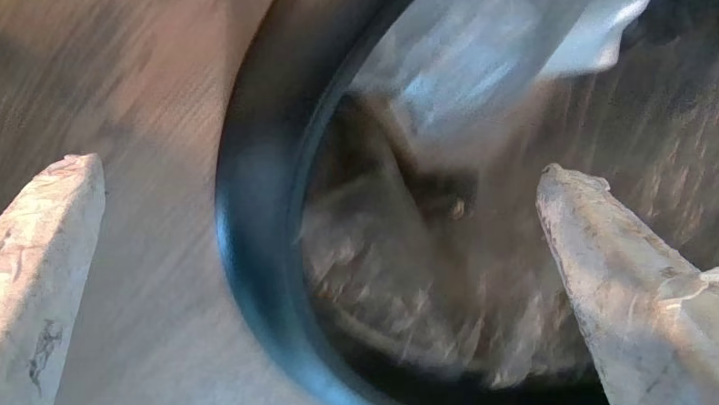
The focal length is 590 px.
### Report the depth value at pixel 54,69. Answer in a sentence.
The depth of pixel 54,69 is 41 cm.

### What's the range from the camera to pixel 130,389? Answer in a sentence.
Measured from the camera, pixel 130,389 is 65 cm away.

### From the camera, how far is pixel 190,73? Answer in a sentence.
Pixel 190,73 has a depth from the camera of 43 cm.

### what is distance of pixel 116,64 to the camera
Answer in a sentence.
Relative to the camera, pixel 116,64 sits at a depth of 42 cm.

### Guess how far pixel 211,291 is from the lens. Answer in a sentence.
Along the camera's viewing axis, pixel 211,291 is 58 cm out.

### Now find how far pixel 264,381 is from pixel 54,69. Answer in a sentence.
Taking depth into account, pixel 54,69 and pixel 264,381 are 42 cm apart.

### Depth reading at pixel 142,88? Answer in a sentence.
The distance between the lens and pixel 142,88 is 43 cm.

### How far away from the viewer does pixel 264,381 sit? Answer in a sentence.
The distance between the lens and pixel 264,381 is 68 cm.

